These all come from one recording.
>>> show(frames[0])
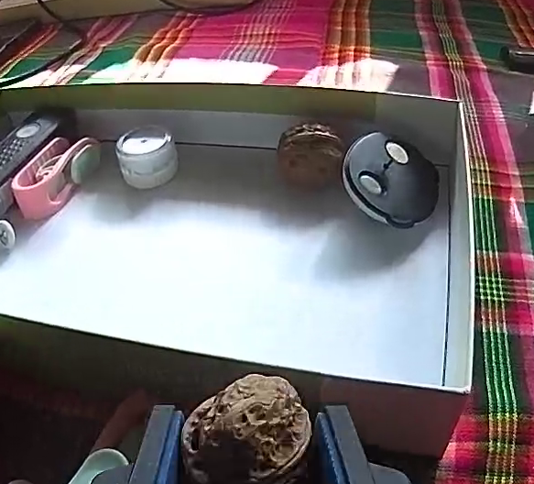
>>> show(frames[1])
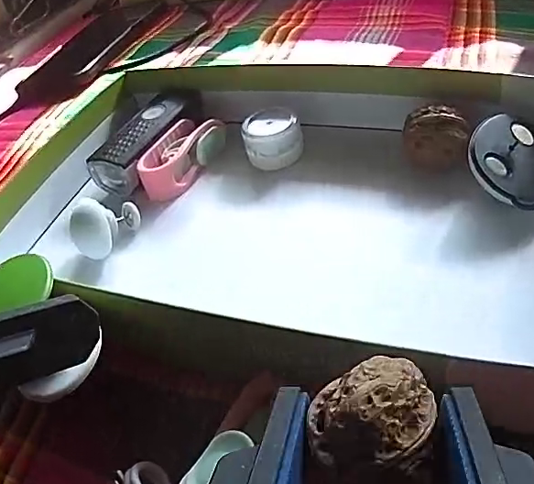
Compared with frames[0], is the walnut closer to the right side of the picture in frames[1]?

yes

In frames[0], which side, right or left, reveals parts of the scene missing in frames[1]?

right

